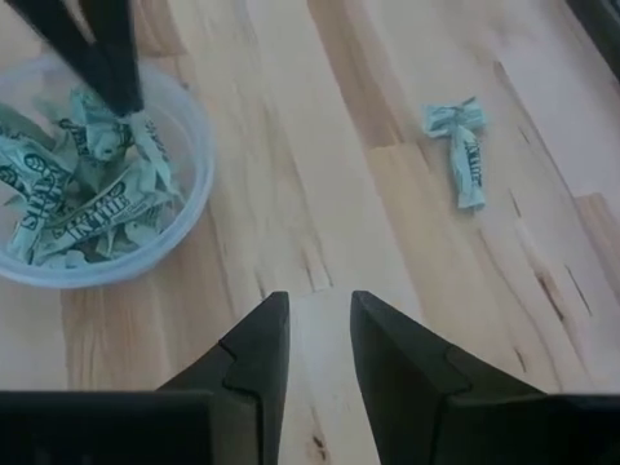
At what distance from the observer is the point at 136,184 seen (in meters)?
0.165

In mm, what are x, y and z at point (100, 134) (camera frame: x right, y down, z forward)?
(-88, -41, 169)

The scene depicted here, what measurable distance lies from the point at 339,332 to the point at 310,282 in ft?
0.096

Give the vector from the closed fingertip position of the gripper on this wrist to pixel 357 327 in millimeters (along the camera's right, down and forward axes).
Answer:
(8, 3, -12)

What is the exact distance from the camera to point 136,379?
183 mm

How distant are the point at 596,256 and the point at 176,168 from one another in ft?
0.830

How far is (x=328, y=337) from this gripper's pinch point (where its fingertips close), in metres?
0.107

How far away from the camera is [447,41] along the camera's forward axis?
0.314 m

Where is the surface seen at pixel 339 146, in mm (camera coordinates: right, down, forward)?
(17, -52, 257)

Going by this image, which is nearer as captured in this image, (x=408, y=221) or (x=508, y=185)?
(x=408, y=221)

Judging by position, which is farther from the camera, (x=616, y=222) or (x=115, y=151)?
(x=616, y=222)

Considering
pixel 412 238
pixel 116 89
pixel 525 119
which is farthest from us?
pixel 525 119

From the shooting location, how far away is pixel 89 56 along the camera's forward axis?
12.0 centimetres

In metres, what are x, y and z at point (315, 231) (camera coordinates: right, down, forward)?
(0.003, 0.000, 0.231)

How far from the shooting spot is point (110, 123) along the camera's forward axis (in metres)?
0.173

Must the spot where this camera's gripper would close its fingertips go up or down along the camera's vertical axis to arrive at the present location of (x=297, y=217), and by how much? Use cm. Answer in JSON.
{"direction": "up", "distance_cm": 2.7}

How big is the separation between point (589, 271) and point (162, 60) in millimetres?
290

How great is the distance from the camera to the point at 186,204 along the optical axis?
165 mm

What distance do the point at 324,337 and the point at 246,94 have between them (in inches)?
5.98

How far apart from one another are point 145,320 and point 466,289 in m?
0.171

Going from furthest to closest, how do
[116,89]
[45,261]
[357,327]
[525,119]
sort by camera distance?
[525,119], [45,261], [116,89], [357,327]

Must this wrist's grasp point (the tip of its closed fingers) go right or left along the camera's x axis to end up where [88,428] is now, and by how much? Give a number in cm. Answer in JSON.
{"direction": "left", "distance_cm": 2.2}

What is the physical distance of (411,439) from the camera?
70mm

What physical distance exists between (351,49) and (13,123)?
0.697 ft

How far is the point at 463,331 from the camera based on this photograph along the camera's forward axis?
9.00 inches

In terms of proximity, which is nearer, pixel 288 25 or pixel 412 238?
pixel 412 238

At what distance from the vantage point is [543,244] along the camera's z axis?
10.32 inches
